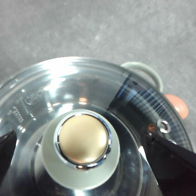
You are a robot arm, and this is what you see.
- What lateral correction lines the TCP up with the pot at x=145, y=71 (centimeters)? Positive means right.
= 9.3
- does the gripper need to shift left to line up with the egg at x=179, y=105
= nope
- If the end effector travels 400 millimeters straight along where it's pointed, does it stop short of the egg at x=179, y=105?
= nope
